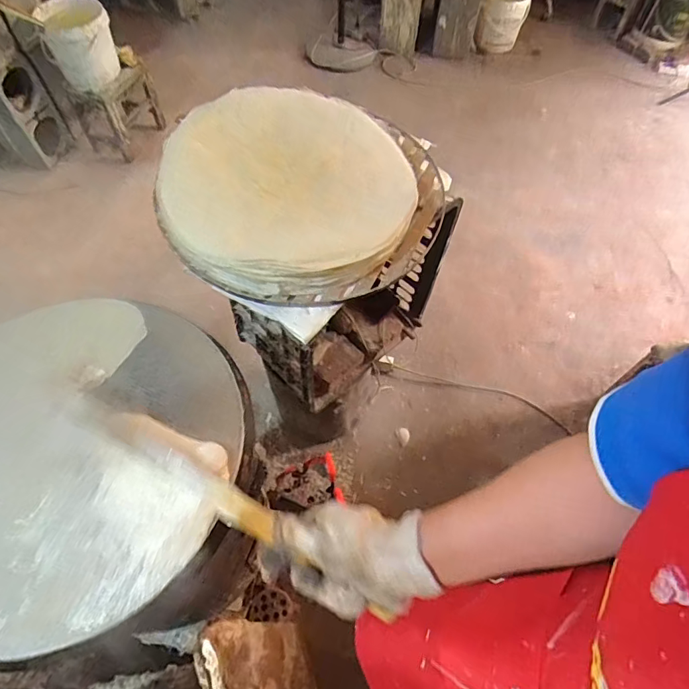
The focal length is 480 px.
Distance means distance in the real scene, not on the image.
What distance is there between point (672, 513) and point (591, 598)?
6.63 inches

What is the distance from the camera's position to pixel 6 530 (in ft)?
1.525

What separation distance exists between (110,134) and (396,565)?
89.61 inches

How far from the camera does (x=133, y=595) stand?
44.4 centimetres

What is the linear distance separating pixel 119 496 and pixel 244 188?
474 millimetres

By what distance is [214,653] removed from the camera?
507 mm

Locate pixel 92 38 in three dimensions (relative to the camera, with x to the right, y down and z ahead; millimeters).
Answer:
(-926, -1126, 1749)

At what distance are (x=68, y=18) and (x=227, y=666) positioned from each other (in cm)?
209.3

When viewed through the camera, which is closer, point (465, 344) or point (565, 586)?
point (565, 586)

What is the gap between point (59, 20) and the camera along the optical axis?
169.5cm

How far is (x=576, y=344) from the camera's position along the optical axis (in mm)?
1743

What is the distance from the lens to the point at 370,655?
0.631m

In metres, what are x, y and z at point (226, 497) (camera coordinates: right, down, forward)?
(-0.114, 0.148, 0.461)

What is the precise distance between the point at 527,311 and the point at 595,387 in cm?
37.1

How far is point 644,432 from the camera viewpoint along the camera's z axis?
0.313m

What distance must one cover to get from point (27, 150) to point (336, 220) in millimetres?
1990

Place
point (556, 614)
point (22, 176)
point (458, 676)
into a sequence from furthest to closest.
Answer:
point (22, 176) → point (458, 676) → point (556, 614)

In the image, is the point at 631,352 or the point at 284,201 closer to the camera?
the point at 284,201

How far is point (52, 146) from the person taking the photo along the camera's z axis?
7.027 feet

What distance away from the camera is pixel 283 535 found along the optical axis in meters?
0.420

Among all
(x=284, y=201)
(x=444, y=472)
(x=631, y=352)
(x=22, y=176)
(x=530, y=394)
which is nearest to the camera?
(x=284, y=201)

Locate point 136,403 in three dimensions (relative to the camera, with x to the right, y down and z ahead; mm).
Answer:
(-233, 66, 533)

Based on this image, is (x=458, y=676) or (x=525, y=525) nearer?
(x=525, y=525)
